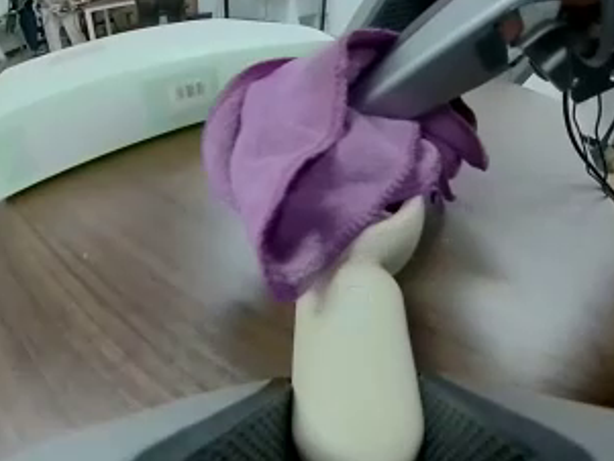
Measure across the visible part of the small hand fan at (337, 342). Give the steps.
Real span ≈ 3.9 cm
Edge pixels: (294, 342), (411, 343)
Apparent span = √((411 − 294)² + (343 − 342)²) = 117 px
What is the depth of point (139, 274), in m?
0.135
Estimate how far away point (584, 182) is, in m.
0.262
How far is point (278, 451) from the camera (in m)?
0.078
